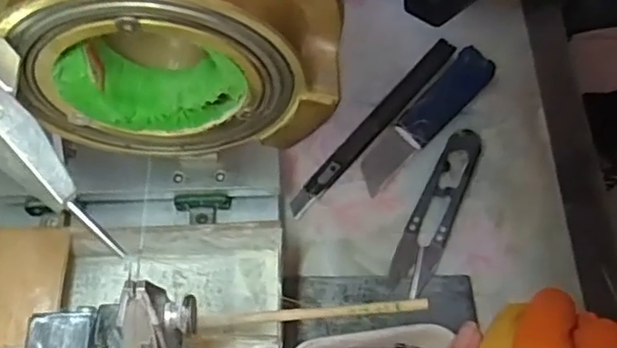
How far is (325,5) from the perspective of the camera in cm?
19.7

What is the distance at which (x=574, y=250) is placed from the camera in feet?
1.085

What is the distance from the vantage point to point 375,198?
1.122ft

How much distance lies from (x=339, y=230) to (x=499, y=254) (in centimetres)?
8.5

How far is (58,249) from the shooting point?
0.875ft

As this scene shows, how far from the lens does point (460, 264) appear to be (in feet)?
1.080

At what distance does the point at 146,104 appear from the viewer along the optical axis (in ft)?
0.714

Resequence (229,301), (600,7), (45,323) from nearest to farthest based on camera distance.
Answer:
1. (45,323)
2. (229,301)
3. (600,7)

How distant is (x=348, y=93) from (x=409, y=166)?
0.189 feet

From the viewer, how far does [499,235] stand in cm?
33.5

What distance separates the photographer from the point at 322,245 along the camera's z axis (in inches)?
13.08

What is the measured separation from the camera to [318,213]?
1.106 ft

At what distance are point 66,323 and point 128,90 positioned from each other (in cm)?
7.9

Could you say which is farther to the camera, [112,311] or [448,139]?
[448,139]

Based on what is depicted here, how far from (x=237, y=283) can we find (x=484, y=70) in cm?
19.0

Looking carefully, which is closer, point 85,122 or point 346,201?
point 85,122

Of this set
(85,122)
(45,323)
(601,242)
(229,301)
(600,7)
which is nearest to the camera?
(45,323)

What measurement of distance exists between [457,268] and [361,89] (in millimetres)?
116

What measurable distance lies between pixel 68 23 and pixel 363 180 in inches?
8.05

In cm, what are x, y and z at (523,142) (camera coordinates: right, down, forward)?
(12.3, -1.8, 35.8)

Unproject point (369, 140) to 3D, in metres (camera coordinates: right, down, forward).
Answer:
(0.034, -0.018, 0.350)

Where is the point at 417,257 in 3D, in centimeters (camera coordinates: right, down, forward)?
(5.7, 4.3, 32.7)

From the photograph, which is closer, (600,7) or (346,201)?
(346,201)
